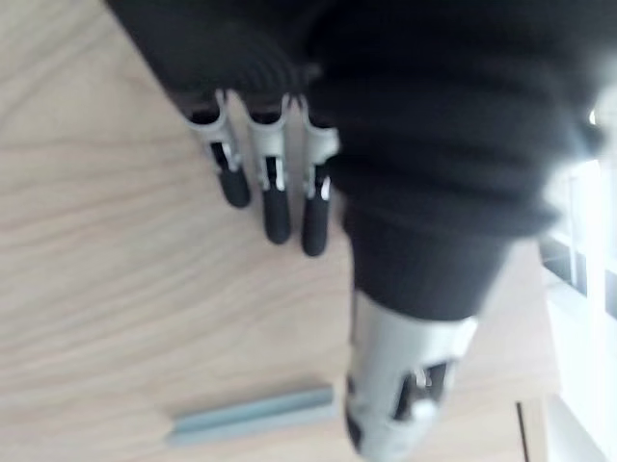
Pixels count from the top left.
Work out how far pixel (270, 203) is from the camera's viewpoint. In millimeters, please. Relative to the camera, pixel (270, 203) sits at a depth of 149mm.
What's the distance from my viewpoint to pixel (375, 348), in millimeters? In this image, the depth of pixel (375, 348) is roughly 65mm.
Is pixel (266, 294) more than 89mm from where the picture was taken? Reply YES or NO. YES
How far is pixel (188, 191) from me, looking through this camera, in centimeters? Relative to the camera, pixel (188, 191) sits at a depth of 16.7cm.
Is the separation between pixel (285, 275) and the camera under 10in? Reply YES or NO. YES
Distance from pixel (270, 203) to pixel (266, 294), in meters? Pixel (270, 203) lies at a distance from pixel (266, 294) of about 0.069m.
